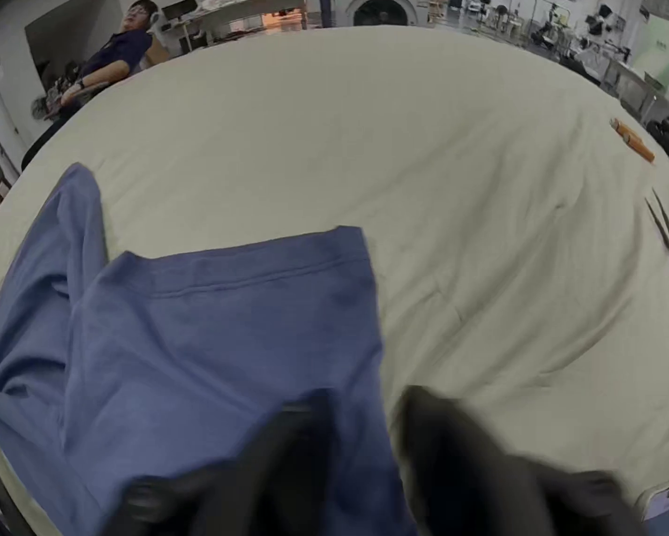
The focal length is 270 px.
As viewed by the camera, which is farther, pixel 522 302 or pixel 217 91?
pixel 217 91

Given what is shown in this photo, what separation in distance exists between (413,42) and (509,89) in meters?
0.278

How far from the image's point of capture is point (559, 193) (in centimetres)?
15.4

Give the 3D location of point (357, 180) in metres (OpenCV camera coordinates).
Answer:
(0.014, -0.059, 0.174)

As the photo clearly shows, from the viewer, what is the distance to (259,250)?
15.9cm

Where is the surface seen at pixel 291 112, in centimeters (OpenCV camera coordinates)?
(-4.8, -15.6, 24.1)

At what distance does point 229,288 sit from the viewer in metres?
0.193

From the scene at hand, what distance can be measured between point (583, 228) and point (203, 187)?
0.291 m

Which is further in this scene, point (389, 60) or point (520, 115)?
point (389, 60)

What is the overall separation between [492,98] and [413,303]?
0.303 meters

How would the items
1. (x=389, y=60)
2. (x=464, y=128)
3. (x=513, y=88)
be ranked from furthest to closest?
(x=389, y=60)
(x=513, y=88)
(x=464, y=128)

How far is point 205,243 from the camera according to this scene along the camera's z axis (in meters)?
0.160

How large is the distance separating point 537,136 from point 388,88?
0.575ft

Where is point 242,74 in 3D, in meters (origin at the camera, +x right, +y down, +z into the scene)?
(-0.163, -0.317, 0.354)

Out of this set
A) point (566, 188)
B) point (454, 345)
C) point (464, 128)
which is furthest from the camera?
point (464, 128)

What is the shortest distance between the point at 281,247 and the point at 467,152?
161 millimetres

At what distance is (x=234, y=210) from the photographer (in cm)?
17.2

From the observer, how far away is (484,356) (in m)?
0.106

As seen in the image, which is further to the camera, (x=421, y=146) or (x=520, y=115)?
(x=520, y=115)

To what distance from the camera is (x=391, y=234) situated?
5.77 inches

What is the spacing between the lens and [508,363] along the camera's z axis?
0.341 feet

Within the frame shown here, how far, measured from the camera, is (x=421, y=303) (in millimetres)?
124

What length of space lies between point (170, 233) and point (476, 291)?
199 mm
